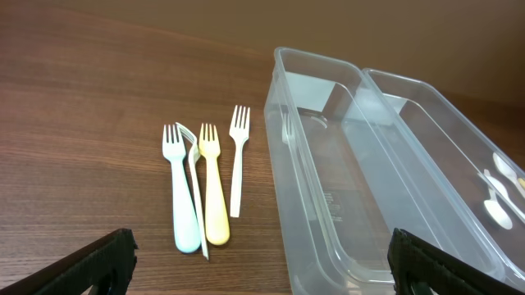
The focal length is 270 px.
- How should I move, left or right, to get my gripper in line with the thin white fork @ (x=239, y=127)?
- left
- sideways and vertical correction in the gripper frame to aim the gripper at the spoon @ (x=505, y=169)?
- right: 287 millimetres, down: 87 millimetres
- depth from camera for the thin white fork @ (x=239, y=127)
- 369 millimetres
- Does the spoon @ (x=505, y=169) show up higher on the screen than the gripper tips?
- yes
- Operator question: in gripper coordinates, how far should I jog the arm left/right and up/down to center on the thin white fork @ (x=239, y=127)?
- left: 31 millimetres, down: 64 millimetres
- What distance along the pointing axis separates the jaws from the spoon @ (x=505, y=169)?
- 198 millimetres
